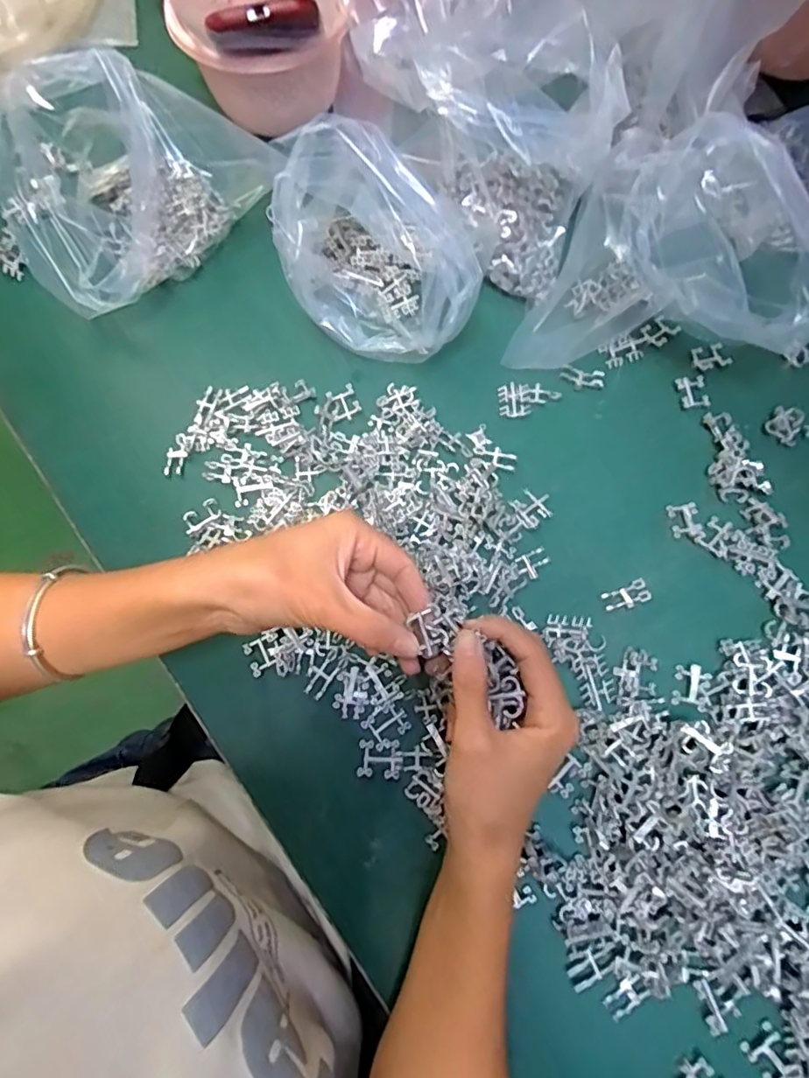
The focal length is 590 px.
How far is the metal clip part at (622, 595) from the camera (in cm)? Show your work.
Opposite edges: (604, 606), (649, 588)
Real size: about 3.4 cm
Size in pixels = sqrt((649 - 604)^2 + (606 - 588)^2) = 48 px
Depth = focal length * real size / size in pixels = 590 * 3.4 / 48 = 41.8 cm
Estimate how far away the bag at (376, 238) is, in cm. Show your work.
Opposite edges: (287, 154), (461, 331)
Real size: about 18.0 cm
Size in pixels = sqrt((461 - 287)^2 + (331 - 154)^2) = 248 px
Depth = focal length * real size / size in pixels = 590 * 18.0 / 248 = 42.8 cm
